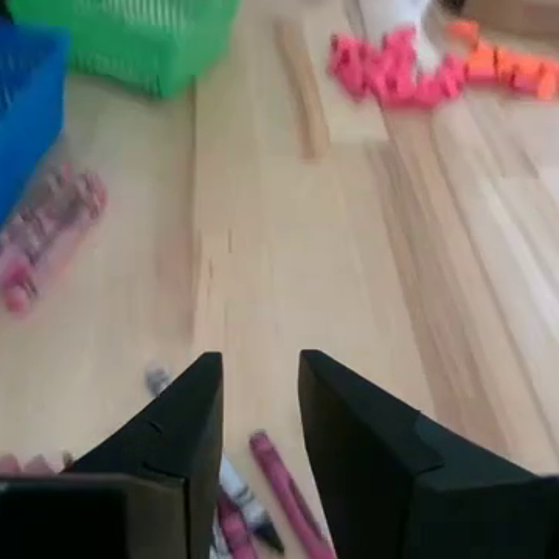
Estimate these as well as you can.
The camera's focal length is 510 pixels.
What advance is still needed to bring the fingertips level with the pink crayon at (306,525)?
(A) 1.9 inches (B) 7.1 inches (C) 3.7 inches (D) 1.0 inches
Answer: A
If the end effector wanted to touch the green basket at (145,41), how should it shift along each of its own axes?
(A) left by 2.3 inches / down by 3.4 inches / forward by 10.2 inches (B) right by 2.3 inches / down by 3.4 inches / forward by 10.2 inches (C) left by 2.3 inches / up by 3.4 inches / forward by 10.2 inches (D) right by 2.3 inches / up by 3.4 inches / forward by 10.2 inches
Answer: C
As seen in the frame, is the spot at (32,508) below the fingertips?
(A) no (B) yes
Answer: B
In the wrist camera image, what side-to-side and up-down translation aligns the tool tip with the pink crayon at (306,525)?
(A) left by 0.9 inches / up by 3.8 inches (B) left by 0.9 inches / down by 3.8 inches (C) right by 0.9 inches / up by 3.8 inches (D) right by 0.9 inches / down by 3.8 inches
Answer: D
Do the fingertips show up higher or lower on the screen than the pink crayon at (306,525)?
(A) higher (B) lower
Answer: A
